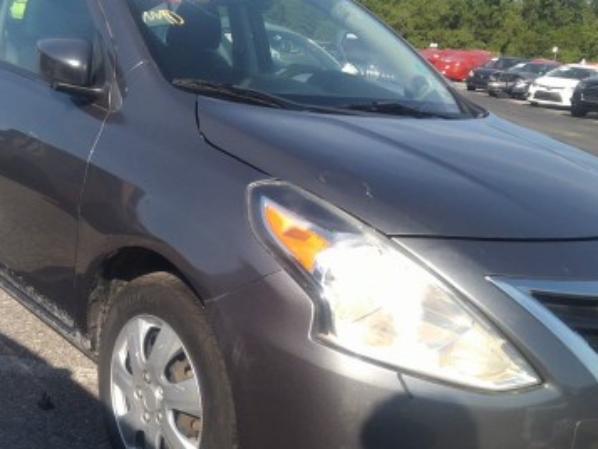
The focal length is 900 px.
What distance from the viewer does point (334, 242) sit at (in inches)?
89.0

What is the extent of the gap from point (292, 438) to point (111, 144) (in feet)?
3.89

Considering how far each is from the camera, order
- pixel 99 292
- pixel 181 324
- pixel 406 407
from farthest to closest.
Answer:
pixel 99 292 → pixel 181 324 → pixel 406 407

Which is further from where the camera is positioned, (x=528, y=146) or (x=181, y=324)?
(x=528, y=146)

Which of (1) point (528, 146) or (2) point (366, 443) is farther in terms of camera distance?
(1) point (528, 146)

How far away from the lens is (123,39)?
3077 millimetres

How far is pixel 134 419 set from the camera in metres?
2.80

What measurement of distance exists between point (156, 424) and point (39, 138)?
45.3 inches

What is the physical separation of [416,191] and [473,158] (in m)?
0.52

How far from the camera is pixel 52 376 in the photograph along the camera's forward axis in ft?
12.0

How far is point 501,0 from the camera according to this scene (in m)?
48.6

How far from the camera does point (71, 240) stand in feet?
9.88

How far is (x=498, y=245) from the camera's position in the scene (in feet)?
7.61

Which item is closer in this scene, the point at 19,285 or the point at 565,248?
the point at 565,248

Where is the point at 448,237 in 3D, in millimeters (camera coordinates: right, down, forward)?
(372, 33, 2291)

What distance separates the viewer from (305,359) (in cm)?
217

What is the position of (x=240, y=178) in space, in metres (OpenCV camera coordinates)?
(-0.16, -0.13, 2.49)

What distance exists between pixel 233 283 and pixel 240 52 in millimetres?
1334

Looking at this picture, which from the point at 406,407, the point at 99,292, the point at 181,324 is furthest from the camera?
the point at 99,292

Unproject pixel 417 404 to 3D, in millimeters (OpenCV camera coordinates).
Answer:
(278, 423, 2114)

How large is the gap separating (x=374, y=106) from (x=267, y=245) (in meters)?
1.23

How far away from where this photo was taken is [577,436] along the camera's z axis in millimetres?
2198

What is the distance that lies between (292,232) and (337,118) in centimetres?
83
